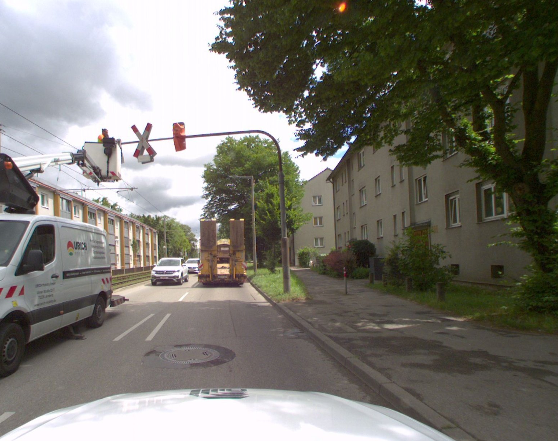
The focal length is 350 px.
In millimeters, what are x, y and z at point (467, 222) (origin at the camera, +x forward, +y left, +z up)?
(13476, -6207, -144)

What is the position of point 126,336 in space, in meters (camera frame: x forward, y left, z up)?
(6.22, 2.98, -2.21)

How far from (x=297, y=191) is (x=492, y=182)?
3053cm

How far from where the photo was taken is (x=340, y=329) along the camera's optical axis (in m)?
6.97

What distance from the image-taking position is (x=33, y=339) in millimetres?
4474

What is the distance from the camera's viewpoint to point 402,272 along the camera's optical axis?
12.4m

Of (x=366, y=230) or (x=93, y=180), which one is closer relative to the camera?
(x=93, y=180)

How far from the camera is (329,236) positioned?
45662mm

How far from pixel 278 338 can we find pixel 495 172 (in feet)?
17.8

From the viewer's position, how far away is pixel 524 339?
5835 millimetres

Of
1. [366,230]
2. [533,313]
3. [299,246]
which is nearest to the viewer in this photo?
[533,313]

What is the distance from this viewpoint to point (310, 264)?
1533 inches

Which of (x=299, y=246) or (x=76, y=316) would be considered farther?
(x=299, y=246)

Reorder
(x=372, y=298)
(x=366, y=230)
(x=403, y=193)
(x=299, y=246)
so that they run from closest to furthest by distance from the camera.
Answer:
(x=372, y=298) → (x=403, y=193) → (x=366, y=230) → (x=299, y=246)

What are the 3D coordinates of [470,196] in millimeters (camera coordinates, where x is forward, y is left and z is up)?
(13319, -6179, 712)

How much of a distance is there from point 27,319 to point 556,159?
953cm

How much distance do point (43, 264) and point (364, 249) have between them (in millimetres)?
19162

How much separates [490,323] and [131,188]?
1848 cm

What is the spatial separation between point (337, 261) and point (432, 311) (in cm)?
1179

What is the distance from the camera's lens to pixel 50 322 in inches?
197

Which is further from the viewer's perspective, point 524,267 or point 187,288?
point 187,288

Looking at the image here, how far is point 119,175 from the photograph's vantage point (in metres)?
11.8

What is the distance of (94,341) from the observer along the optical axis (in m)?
5.75
